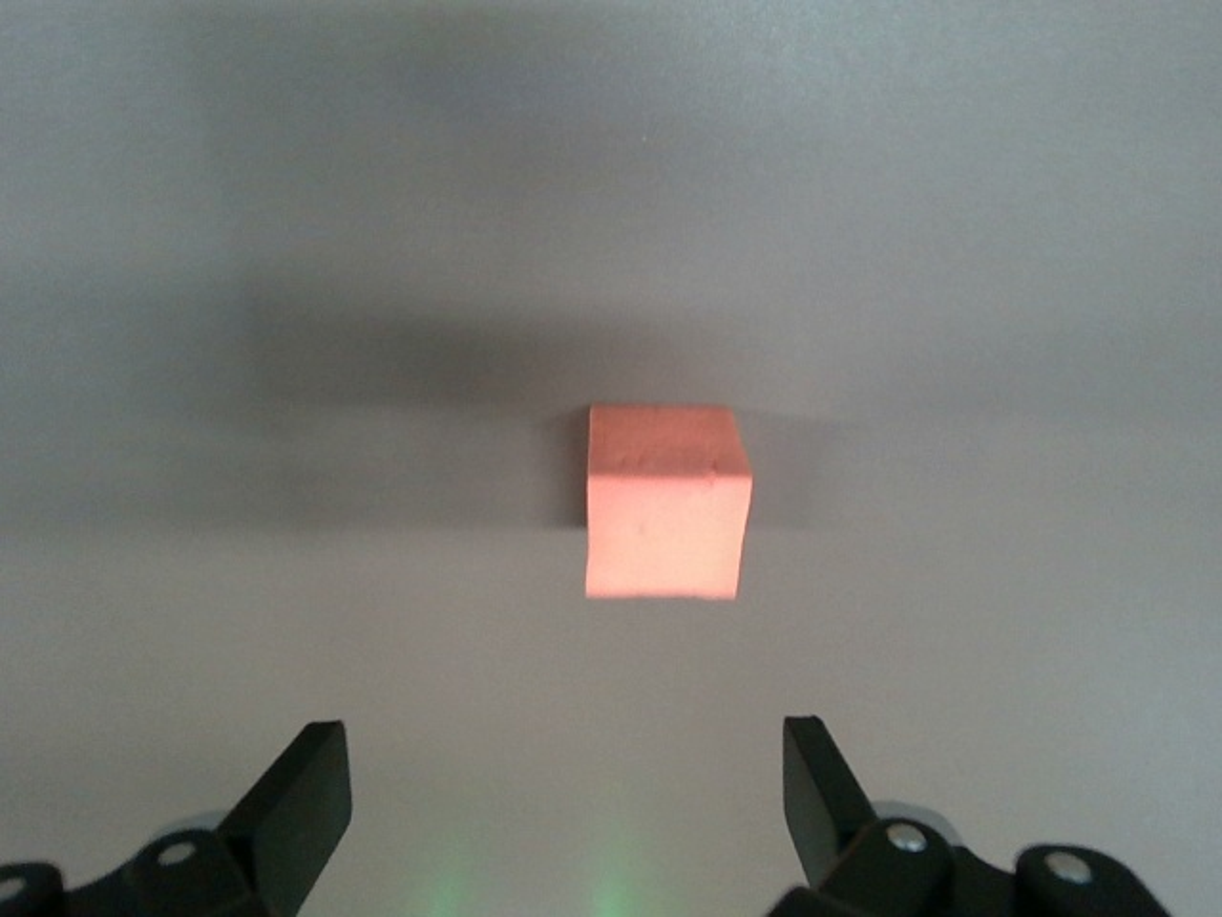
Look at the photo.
the small matte orange foam-like cube est. width (cm): 6.1
